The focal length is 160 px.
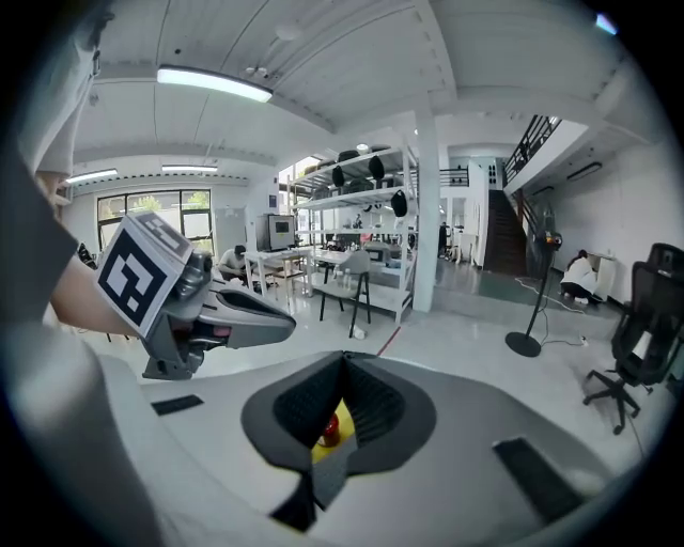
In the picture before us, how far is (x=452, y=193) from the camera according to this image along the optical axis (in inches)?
230.86

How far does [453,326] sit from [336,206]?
8.086 ft

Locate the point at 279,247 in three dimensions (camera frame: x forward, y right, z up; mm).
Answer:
(2075, -840, 309)

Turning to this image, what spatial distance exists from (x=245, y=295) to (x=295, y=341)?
157.5cm

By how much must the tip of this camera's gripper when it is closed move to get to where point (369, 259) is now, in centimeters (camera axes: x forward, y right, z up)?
(160.7, 30.2, 17.4)

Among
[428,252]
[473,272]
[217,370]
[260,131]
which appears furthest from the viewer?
[473,272]

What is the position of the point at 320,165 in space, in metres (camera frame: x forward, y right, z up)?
(2.194, -0.333, 1.611)

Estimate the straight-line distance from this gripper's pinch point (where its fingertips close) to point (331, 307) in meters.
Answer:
2.207

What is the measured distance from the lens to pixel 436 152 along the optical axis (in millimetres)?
1526

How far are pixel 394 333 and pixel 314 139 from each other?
3500 mm

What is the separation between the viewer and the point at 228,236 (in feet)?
13.900

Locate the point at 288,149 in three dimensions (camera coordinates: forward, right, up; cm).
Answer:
(292.0, -117.1, 264.1)

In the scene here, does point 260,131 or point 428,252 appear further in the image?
point 260,131

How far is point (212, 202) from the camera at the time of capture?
394.7cm

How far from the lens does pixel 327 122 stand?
6.914ft

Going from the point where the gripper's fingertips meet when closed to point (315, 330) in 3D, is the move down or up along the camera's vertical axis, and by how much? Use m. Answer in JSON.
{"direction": "down", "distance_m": 0.622}

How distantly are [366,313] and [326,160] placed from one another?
2277 mm

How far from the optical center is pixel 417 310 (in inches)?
80.66

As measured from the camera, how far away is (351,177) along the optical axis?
2359 millimetres

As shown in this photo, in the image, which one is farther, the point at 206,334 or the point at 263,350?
the point at 263,350

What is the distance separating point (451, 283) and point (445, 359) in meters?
1.360

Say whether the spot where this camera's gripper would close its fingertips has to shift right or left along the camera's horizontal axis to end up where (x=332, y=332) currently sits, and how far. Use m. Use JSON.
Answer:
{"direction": "left", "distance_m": 0.090}

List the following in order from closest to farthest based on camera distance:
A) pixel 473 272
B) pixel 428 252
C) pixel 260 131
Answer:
pixel 428 252 → pixel 260 131 → pixel 473 272

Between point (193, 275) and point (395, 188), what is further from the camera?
point (395, 188)

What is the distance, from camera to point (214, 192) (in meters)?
3.909

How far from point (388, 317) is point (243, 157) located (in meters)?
4.269

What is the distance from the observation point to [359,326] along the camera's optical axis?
1.776 m
